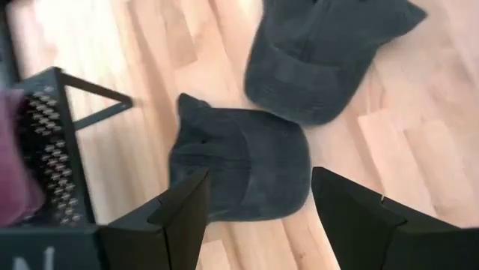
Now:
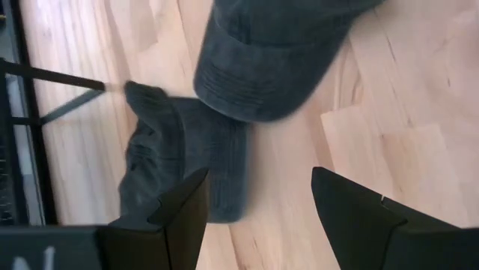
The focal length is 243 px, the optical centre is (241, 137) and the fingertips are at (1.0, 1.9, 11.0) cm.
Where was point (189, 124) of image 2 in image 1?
[248, 129]
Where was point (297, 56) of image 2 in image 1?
[343, 73]
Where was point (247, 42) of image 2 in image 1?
[308, 61]
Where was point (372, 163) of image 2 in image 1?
[401, 153]
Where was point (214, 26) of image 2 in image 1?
[270, 48]
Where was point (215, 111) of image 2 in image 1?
[277, 117]
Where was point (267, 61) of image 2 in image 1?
[322, 76]
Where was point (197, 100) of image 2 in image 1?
[246, 110]
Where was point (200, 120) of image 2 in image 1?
[258, 126]
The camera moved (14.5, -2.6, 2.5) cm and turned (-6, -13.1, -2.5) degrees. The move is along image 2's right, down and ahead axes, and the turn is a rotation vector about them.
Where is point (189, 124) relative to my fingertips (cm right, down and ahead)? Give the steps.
Match in image 1: (248, 129)
Lens distortion: small
Corrected for the turn = (248, 129) rotated by (6, 13.1, 2.5) degrees = (306, 104)
Shift in x = 306 − 189 = 117 px
Pixels from centre = 306 − 241 = 65 px
Depth = (focal length × move right − pixels from centre × move ahead) / shift = (243 × 14.5 − 65 × 2.5) / 117 = (3523.5 − 162.5) / 117 = 3361 / 117 = 28.7 cm
Right of the camera = (x − centre x) × depth / focal length = (189 − 241) × 28.7 / 243 = -6.1 cm
Down from the camera = (y − centre y) × depth / focal length = (124 − 137) × 28.7 / 243 = -1.5 cm
From the fingertips = (right, down, depth) − fingertips = (-6.1, -1.5, 28.7) − (1.0, 1.9, 11.0) = (-7.1, -3.4, 17.7) cm
Between the fingers? no
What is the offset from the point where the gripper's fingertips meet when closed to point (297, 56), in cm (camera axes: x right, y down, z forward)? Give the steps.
Match in image 1: (343, 73)
Lens distortion: small
Corrected for the turn = (343, 73) rotated by (6, 13.1, 2.5) degrees = (426, 40)
Shift in x = 426 − 297 = 129 px
Pixels from centre = 426 − 241 = 185 px
Depth = (focal length × move right − pixels from centre × move ahead) / shift = (243 × 14.5 − 185 × 2.5) / 129 = (3523.5 − 462.5) / 129 = 3061 / 129 = 23.7 cm
Right of the camera = (x − centre x) × depth / focal length = (297 − 241) × 23.7 / 243 = 5.5 cm
Down from the camera = (y − centre y) × depth / focal length = (56 − 137) × 23.7 / 243 = -7.9 cm
From the fingertips = (right, down, depth) − fingertips = (5.5, -7.9, 23.7) − (1.0, 1.9, 11.0) = (4.5, -9.8, 12.7) cm
Between the fingers? no
